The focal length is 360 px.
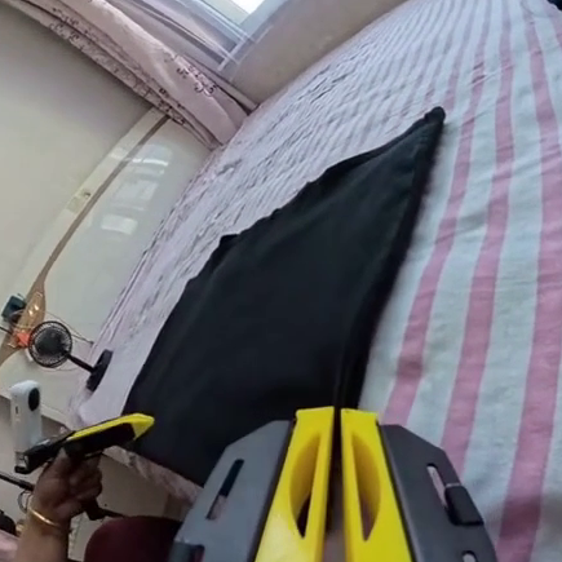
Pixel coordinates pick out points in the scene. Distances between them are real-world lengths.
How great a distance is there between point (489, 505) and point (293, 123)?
1.605m

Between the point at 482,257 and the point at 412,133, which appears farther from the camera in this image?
the point at 412,133

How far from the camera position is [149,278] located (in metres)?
2.196

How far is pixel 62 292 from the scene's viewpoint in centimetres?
256.9

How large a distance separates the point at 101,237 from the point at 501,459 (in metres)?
3.153

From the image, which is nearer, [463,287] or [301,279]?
[463,287]

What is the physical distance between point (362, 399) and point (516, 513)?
0.151 metres

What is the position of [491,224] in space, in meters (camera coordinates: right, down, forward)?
(0.179, -0.061, 0.294)

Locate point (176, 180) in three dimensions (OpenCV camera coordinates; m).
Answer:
(-0.940, -0.948, 3.331)

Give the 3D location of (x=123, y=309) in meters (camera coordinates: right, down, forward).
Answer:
(-1.078, 0.137, 2.425)

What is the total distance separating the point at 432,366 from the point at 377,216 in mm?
219

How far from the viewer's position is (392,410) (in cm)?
24.9

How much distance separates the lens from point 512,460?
0.513 ft

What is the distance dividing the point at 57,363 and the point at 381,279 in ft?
6.820

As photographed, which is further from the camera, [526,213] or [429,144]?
[429,144]

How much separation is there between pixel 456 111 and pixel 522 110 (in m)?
0.135

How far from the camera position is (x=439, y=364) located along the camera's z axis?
243 mm

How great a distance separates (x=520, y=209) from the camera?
27.7 cm

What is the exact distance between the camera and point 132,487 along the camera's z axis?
2.070 m

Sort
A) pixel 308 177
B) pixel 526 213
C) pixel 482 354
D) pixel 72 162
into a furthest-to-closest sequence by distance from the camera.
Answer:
pixel 72 162 > pixel 308 177 > pixel 526 213 > pixel 482 354

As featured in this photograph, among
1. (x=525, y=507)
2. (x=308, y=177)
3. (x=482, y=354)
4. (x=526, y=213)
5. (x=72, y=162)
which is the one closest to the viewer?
(x=525, y=507)

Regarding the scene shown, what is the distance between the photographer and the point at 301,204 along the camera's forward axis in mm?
695

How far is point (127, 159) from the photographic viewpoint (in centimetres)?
317.7
